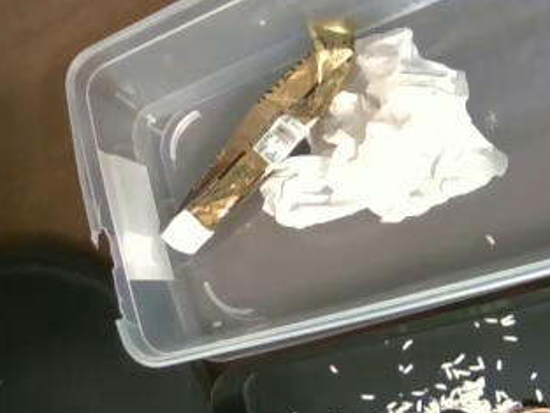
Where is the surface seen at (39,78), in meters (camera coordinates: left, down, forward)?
(0.195, -0.108, 0.450)

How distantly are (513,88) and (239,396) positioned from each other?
0.817 ft

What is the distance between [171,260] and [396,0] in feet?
0.705

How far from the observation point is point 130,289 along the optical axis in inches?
12.00

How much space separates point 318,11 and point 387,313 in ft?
0.620

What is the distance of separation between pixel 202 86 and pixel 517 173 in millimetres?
202

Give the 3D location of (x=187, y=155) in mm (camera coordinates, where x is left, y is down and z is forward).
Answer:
(64, -36, 405)

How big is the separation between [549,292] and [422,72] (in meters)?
0.140

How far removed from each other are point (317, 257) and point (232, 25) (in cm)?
15.3

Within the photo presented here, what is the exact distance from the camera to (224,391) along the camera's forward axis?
369 millimetres

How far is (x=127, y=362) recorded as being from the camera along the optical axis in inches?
15.44

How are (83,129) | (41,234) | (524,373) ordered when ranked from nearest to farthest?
(83,129)
(524,373)
(41,234)

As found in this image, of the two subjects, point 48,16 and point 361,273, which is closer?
point 361,273

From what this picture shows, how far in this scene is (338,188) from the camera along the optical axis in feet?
1.105

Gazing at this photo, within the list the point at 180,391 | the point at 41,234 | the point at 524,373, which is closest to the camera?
the point at 524,373

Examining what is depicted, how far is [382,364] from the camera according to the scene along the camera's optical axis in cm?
36.1

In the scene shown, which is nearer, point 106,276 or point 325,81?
point 325,81

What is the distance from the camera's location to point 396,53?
34.9cm

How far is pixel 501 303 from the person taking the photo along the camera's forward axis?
35.3 centimetres

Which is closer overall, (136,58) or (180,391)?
(136,58)

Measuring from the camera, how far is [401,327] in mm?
361

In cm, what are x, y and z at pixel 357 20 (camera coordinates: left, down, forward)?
(-4.8, -11.6, 37.7)

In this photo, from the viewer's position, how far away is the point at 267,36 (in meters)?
0.371
